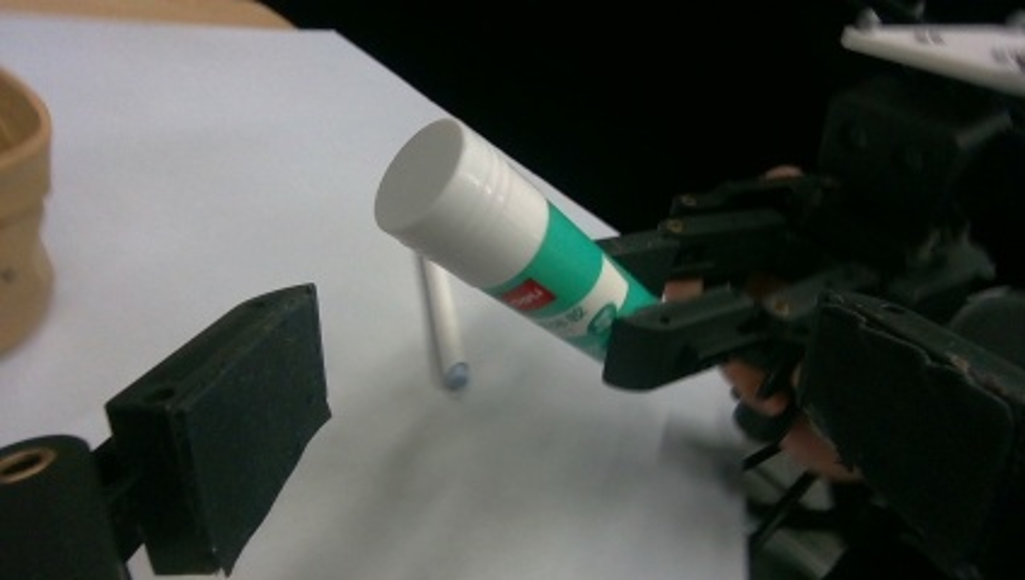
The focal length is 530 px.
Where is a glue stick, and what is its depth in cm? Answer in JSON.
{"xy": [508, 247], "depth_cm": 10.5}
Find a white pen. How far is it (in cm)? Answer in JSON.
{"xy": [441, 317], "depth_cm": 27.2}
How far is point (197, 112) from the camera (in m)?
0.315
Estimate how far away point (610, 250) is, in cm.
15.7
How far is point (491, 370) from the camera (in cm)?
27.6
